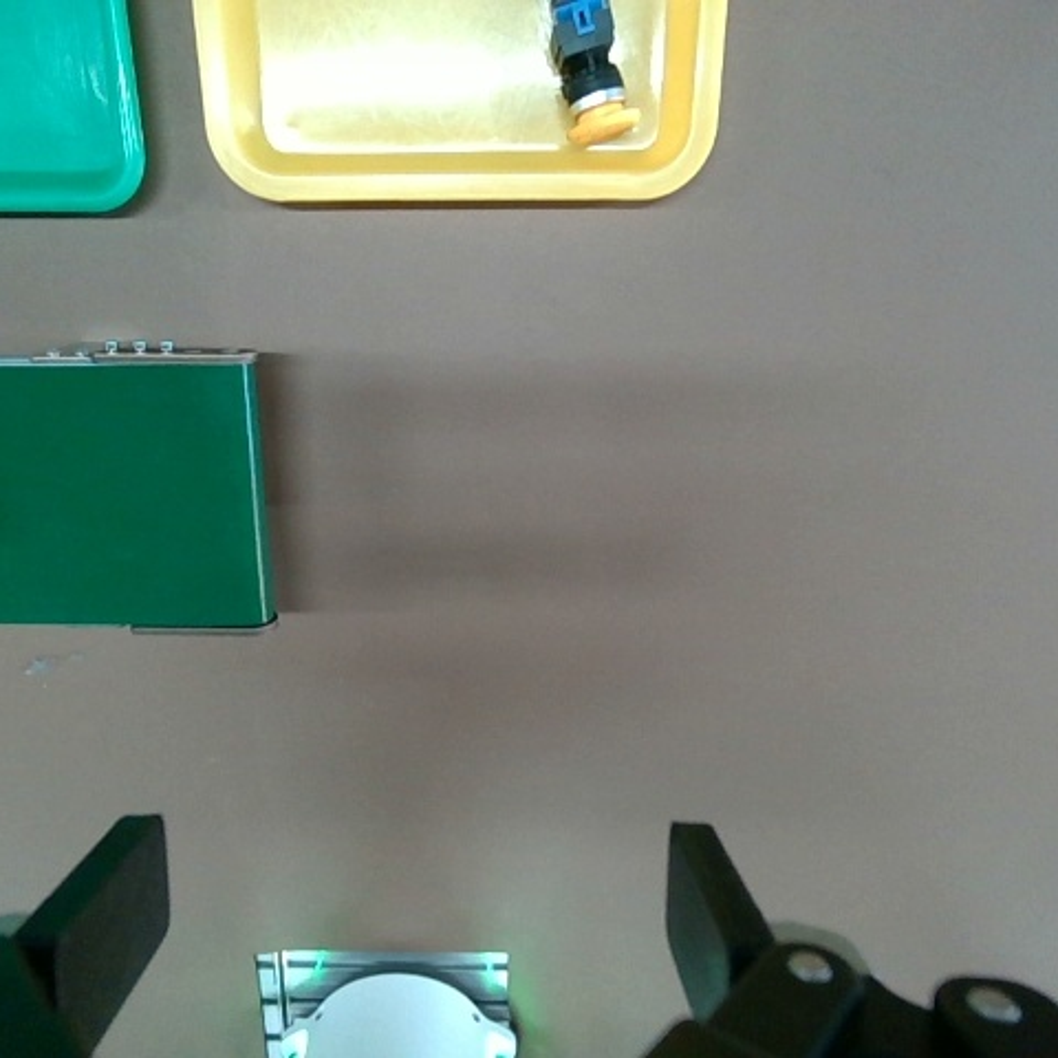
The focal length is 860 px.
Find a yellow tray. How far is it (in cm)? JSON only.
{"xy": [340, 100], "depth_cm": 45.7}
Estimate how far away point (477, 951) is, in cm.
66.5
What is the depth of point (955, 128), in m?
0.461
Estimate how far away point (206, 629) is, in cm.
49.2
